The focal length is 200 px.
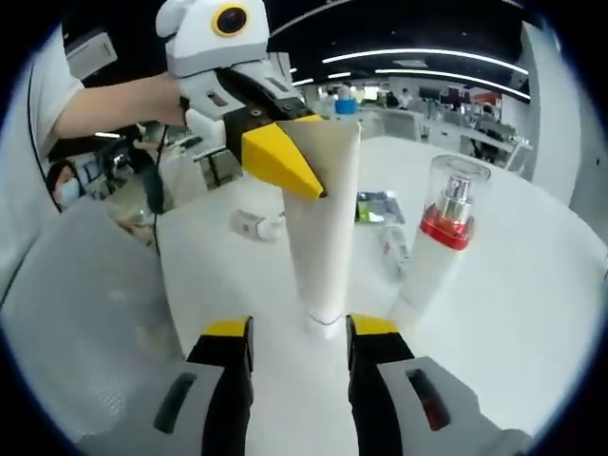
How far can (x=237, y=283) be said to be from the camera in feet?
0.849

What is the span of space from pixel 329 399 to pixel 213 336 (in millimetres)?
128

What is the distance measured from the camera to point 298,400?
0.426 ft

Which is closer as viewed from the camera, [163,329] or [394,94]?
[163,329]

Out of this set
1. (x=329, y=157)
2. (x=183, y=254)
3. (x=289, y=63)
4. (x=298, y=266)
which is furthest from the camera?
(x=289, y=63)

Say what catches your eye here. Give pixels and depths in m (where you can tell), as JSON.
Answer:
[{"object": "white bottle", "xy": [442, 237], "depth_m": 0.102}, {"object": "white table", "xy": [532, 313]}, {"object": "white tube", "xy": [322, 228], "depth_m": 0.114}, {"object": "small packet", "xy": [256, 223], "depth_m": 0.329}]

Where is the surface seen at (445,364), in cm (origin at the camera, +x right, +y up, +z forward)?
(14.2, -13.2, 12.5)

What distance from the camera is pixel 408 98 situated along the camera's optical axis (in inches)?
161.25

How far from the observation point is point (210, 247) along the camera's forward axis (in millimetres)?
336

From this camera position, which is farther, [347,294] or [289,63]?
[289,63]

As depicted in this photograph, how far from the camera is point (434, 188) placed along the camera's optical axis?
112mm

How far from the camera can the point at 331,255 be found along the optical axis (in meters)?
0.123

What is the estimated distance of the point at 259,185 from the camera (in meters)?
0.548

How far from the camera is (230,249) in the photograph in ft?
1.064

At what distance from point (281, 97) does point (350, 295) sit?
210 mm

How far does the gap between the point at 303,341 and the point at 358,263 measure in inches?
5.09

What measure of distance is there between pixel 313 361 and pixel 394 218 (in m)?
0.275

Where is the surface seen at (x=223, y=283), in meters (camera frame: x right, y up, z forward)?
(-0.107, -0.076, 0.261)
